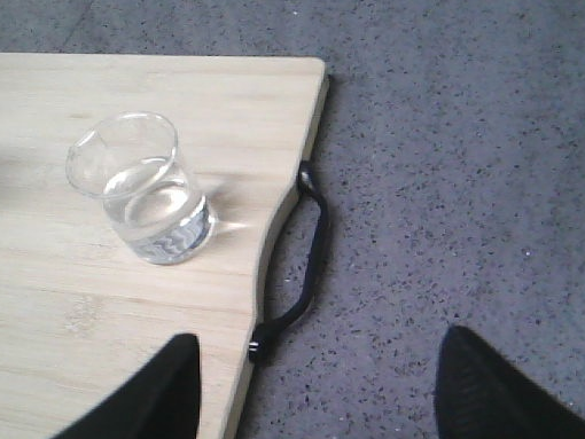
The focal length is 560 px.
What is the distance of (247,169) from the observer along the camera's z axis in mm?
305

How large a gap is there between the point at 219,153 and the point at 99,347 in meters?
0.120

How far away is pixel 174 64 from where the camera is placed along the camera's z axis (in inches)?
14.57

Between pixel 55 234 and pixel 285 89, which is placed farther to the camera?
pixel 285 89

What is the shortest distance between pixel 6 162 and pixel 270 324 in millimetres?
201

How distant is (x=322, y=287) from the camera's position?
0.274m

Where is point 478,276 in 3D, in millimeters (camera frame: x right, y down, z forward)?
(88, 27, 261)

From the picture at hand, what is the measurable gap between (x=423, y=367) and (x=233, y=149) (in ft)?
0.511

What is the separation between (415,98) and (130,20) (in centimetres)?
23.8

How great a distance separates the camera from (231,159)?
312 millimetres

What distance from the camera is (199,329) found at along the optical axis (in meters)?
0.254

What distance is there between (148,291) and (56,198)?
3.55 inches

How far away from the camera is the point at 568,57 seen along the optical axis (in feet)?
1.088

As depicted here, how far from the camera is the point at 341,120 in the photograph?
0.338 meters

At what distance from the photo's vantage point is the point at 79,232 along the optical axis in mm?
302

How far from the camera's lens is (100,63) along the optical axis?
0.386 m

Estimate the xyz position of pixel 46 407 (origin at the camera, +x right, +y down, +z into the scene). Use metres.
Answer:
(-0.104, 0.080, 0.248)

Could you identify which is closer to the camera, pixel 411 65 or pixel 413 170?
pixel 413 170

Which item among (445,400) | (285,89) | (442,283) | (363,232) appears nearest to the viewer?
(445,400)

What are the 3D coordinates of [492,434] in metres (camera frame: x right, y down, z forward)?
(0.031, 0.033, 0.086)

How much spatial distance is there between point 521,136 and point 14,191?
0.285 m

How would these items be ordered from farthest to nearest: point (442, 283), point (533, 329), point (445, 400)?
point (442, 283)
point (533, 329)
point (445, 400)

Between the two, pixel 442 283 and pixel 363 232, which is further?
pixel 363 232
